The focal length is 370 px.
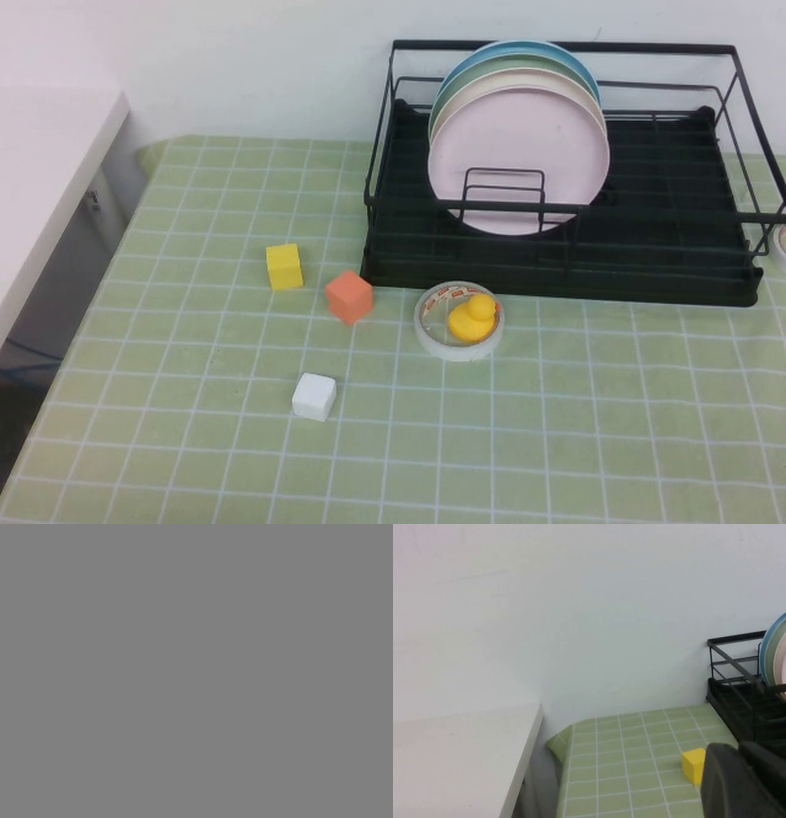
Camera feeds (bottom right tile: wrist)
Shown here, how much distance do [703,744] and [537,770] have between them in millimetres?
436

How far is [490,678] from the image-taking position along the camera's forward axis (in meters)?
0.852

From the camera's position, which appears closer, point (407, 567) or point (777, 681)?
point (777, 681)

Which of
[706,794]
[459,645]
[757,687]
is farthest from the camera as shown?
[459,645]

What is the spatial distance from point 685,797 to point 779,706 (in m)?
0.302

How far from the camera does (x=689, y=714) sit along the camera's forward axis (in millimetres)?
804

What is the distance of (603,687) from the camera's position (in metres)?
0.844

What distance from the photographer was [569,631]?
0.803 metres

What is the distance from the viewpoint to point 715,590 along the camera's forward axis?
29.83 inches

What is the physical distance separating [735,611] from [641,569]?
0.701ft

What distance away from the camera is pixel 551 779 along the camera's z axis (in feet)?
3.072

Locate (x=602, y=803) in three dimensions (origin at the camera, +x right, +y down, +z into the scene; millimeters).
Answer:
(22, 194, 564)

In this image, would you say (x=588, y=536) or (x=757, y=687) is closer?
(x=757, y=687)

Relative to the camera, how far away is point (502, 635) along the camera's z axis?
32.06 inches

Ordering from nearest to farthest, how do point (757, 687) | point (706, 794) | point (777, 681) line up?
point (706, 794), point (757, 687), point (777, 681)

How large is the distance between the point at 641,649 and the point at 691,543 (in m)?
0.232

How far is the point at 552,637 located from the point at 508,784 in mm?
345

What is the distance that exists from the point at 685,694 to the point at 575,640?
27.9 centimetres

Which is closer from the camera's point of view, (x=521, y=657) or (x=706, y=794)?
(x=706, y=794)

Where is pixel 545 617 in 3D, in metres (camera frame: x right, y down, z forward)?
(-0.090, -0.126, 0.796)

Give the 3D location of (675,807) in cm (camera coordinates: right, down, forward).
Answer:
(12.4, 18.6, 52.9)

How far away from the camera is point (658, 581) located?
2.483 ft

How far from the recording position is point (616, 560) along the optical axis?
0.748 meters
